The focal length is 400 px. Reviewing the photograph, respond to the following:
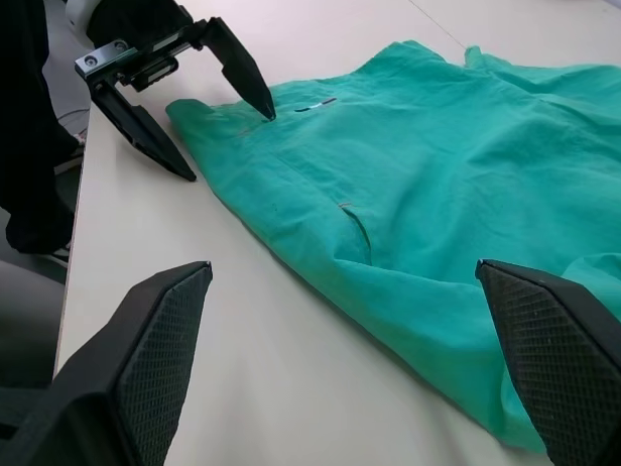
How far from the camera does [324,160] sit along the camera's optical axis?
9.76 inches

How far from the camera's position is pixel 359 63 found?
375mm

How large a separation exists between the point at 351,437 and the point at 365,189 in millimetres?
133

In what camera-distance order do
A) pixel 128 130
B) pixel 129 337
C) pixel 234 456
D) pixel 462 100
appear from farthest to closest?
pixel 462 100 > pixel 128 130 > pixel 234 456 > pixel 129 337

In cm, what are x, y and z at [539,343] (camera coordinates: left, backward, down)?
(-4.4, -7.6, 2.1)

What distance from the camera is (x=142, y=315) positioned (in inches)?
2.68

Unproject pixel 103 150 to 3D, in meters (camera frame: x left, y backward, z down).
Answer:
(0.135, -0.256, -0.054)

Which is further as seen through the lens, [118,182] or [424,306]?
[118,182]

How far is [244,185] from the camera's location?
0.236 meters

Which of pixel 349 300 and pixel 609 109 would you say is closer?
pixel 349 300

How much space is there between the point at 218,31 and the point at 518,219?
0.737ft

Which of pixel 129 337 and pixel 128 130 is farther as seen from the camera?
pixel 128 130

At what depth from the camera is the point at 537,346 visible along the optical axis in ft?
0.252

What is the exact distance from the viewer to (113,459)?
0.195 ft

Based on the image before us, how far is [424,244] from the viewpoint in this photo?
21.8 centimetres

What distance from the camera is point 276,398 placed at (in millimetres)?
163

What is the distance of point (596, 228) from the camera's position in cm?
24.1

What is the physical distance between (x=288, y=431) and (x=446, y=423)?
0.211ft

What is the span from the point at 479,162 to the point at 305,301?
0.160 meters

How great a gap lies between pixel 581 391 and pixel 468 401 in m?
0.111

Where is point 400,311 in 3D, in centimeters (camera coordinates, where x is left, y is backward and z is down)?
(-3.9, -17.2, 3.4)

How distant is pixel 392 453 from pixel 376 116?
224 millimetres

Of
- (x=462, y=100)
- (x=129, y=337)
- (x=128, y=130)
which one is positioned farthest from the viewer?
(x=462, y=100)
